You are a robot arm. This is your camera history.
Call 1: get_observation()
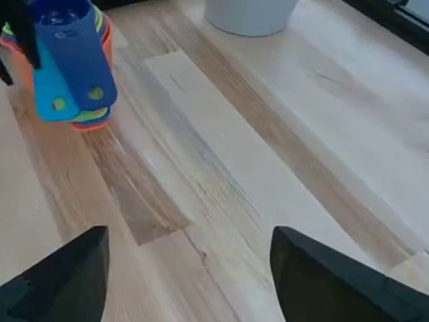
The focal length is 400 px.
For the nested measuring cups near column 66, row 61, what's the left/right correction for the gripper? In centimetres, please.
left by 6.9 cm
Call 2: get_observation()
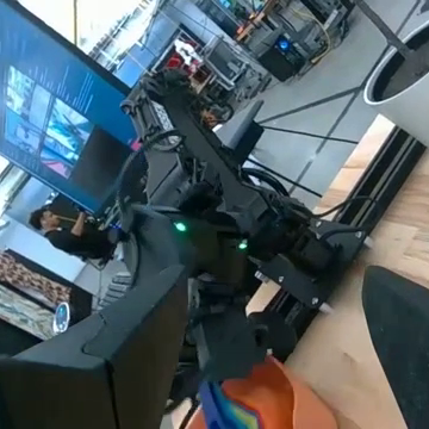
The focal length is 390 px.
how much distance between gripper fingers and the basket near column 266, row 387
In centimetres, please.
36.3 cm
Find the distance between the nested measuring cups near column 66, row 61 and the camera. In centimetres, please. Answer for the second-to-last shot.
25.4 cm
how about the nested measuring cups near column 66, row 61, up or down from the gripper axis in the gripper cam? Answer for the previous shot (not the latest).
up
